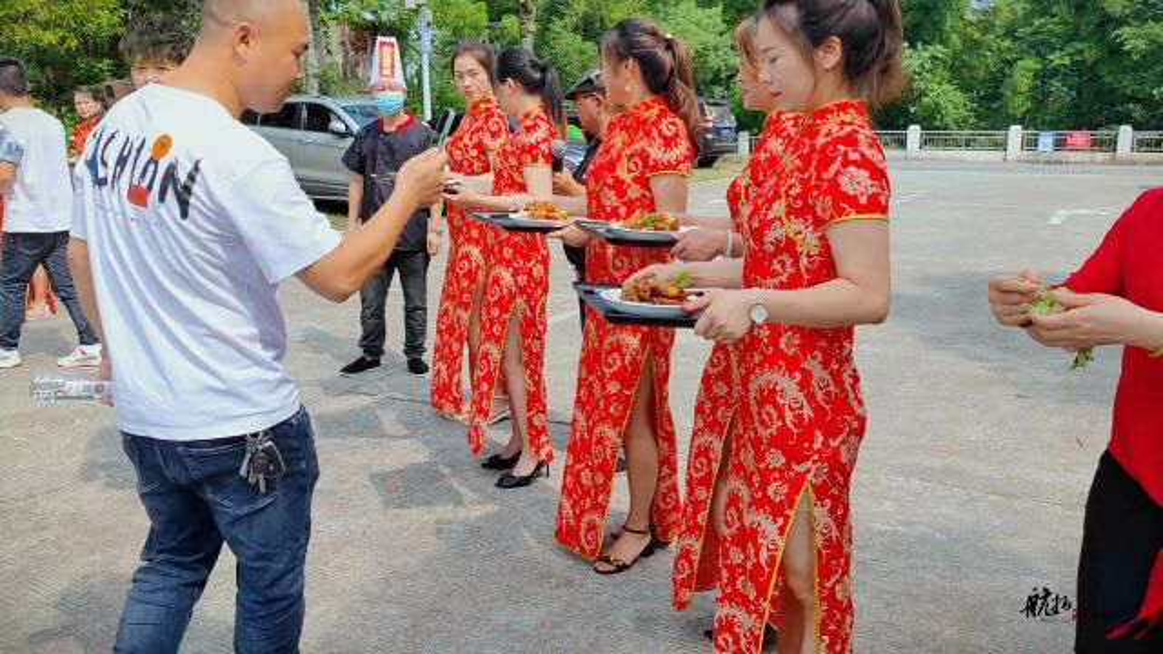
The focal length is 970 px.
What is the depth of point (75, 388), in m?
2.312
